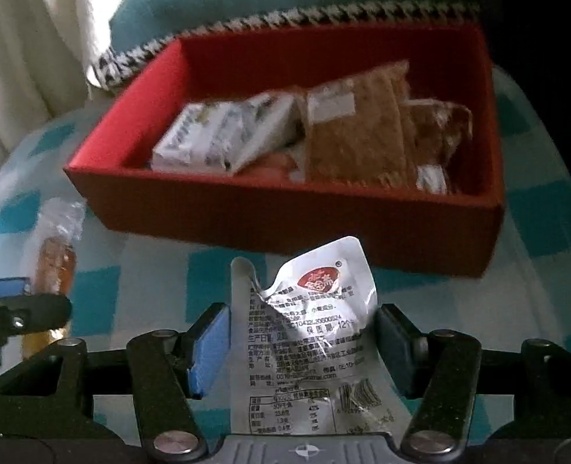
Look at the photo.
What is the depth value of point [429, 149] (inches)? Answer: 10 in
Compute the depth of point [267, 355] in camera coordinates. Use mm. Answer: 136 mm
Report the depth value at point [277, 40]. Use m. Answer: 0.36 m
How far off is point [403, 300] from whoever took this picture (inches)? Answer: 10 in
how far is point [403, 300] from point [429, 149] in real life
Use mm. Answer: 97 mm
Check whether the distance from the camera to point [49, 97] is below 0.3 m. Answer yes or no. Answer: no
